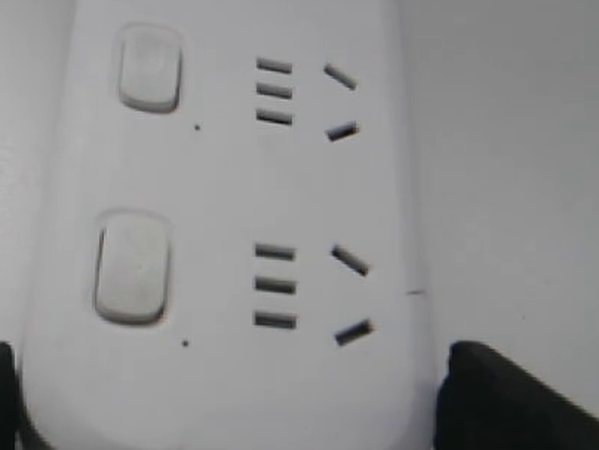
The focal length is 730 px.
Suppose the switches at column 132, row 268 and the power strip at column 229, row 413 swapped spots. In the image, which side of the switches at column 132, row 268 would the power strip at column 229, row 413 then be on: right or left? Left
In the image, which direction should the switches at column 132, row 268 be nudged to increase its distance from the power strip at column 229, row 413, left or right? Left
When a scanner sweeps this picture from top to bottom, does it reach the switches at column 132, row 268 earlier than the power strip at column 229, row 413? Yes
